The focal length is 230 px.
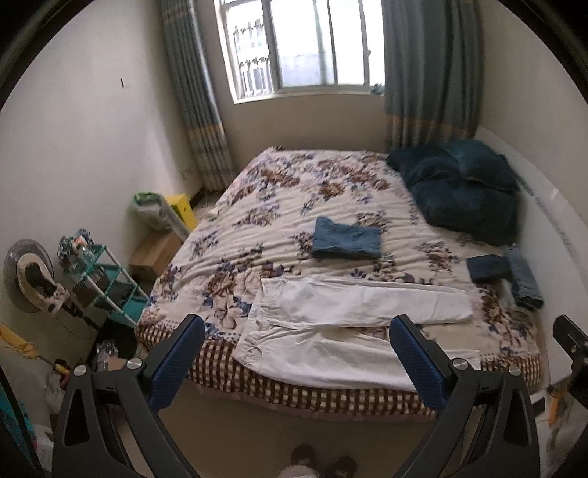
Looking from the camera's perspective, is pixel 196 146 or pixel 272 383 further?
pixel 196 146

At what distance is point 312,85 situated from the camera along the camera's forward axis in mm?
1653

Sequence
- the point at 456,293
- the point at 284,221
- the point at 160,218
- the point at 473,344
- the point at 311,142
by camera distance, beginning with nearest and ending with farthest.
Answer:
the point at 473,344 < the point at 456,293 < the point at 284,221 < the point at 160,218 < the point at 311,142

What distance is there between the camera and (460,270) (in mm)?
790

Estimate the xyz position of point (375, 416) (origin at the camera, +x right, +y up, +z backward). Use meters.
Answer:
(0.236, -0.495, -0.501)

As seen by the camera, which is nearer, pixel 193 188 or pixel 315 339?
pixel 315 339

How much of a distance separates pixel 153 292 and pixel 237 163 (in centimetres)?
179.4

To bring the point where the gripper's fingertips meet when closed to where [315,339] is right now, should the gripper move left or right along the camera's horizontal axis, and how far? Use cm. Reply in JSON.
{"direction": "right", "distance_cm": 6.1}

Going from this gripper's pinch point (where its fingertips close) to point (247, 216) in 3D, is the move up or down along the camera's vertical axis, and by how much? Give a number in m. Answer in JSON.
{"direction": "up", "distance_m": 0.211}

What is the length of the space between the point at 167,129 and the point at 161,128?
8.0 cm

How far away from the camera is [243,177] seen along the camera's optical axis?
1585mm

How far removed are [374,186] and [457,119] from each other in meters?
1.108

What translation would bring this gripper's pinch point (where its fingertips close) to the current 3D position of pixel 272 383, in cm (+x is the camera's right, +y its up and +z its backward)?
(-7.2, -36.9, -45.9)

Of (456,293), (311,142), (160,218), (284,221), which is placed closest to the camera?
(456,293)

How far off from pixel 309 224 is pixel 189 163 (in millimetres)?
1789

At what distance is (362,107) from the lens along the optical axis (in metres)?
1.570

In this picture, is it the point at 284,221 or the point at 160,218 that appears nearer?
the point at 284,221

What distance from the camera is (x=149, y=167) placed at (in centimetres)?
158.6

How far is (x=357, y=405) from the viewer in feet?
1.689

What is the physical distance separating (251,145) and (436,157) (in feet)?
5.670

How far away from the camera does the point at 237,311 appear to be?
2.570 feet

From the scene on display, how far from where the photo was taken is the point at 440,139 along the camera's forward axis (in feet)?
4.881

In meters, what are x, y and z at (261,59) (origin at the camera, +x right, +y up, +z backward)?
(-0.327, 1.811, -1.556)

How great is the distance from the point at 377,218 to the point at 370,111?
1.151 meters

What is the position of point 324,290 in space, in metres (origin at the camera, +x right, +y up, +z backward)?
(0.104, -0.151, -0.808)

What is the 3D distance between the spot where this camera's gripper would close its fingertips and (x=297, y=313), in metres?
0.643

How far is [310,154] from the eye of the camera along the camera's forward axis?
5.671 feet
